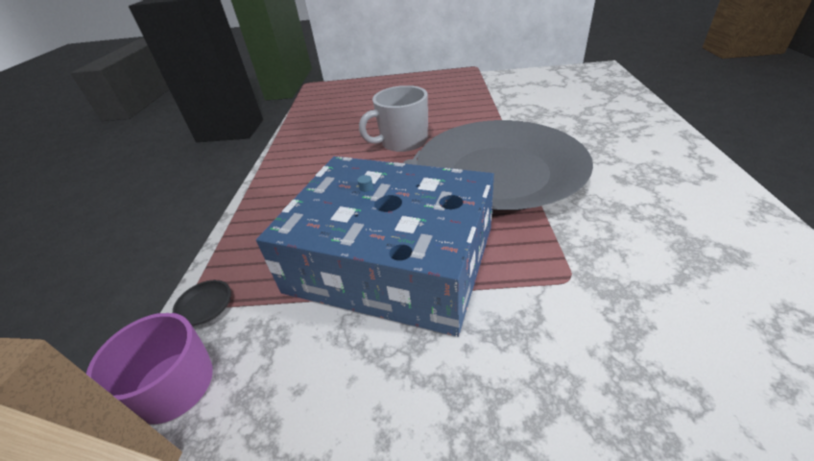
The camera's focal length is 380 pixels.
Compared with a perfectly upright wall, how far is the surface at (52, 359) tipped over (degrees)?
0°
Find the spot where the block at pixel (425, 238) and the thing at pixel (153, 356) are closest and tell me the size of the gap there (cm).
8.0 centimetres
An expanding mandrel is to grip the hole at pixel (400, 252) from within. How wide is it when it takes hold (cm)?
1.9 centimetres
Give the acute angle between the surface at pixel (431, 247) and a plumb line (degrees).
90°
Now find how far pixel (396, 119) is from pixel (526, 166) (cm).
19.4 centimetres
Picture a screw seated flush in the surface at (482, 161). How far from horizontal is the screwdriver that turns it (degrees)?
90°
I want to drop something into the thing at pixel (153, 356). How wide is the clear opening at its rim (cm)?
6.8 centimetres
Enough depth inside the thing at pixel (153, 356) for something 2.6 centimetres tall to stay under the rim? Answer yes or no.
Yes
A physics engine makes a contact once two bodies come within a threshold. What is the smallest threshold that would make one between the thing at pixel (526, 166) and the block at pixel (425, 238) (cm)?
0.4 centimetres
